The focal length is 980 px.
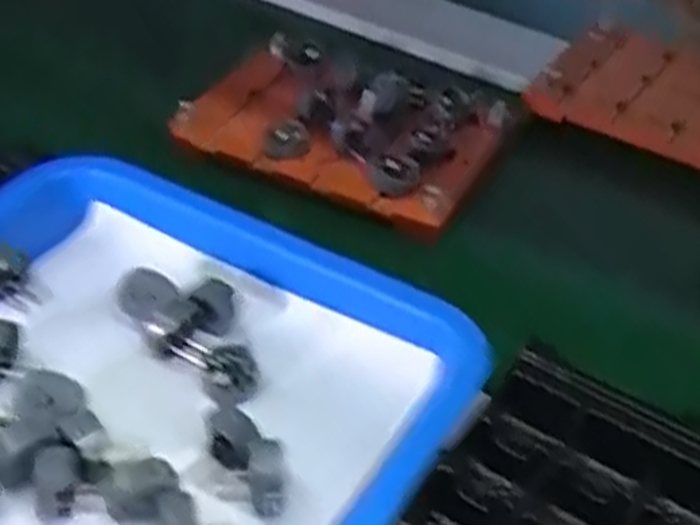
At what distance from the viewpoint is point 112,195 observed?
21.22 inches

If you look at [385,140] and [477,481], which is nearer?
[477,481]

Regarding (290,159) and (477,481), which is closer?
(477,481)

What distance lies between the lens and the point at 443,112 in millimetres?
686

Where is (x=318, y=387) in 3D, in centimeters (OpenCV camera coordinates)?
(-1.5, 5.9, 46.5)

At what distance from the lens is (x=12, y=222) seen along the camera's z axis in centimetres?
49.9

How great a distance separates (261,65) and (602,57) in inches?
10.22

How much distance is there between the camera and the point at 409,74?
26.89 inches

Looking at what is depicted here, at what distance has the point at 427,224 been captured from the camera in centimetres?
57.4

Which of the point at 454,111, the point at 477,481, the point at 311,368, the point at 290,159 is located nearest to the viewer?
the point at 477,481

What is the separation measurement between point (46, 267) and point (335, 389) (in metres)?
0.17

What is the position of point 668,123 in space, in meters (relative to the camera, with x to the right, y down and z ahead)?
(0.222, -0.097, 0.683)

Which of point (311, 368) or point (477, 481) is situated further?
point (311, 368)

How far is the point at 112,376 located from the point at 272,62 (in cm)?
32.1

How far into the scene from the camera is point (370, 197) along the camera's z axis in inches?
23.79

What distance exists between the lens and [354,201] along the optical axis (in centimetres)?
60.9

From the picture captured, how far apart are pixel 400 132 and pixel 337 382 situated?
0.833ft

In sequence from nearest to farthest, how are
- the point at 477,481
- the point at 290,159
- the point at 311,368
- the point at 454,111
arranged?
the point at 477,481 < the point at 311,368 < the point at 290,159 < the point at 454,111

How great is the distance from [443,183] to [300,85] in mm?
169

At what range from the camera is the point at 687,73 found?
734mm

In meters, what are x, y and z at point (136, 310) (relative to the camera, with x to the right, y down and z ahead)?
(-0.105, 0.023, 0.485)

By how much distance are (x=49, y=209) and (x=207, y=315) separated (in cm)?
11.1

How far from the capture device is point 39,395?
0.42 meters
